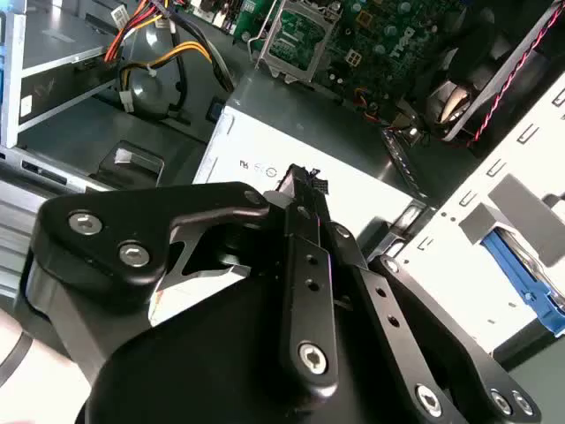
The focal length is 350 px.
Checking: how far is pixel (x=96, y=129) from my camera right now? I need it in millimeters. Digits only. 299
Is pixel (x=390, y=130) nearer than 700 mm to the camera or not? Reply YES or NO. YES
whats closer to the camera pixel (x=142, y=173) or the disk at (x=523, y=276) pixel (x=142, y=173)
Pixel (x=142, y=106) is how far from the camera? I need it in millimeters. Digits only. 342
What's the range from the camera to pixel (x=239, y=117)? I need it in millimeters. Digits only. 197
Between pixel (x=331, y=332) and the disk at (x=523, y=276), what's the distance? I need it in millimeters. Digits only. 325
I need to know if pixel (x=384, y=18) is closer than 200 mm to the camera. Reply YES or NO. NO
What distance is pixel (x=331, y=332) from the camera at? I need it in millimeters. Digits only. 72
